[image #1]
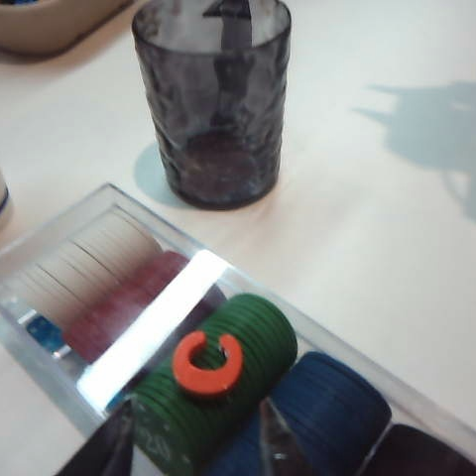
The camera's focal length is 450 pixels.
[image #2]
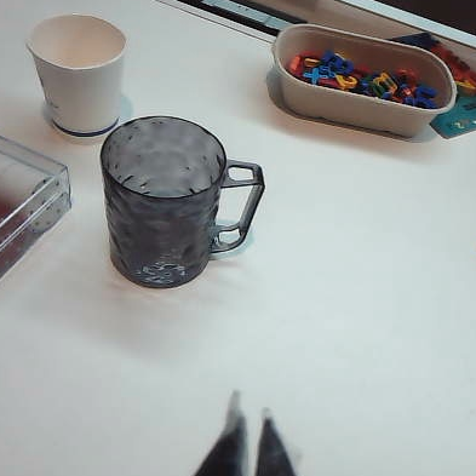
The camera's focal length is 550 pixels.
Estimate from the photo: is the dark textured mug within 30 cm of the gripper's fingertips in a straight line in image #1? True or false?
true

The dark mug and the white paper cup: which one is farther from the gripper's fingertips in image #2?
the white paper cup

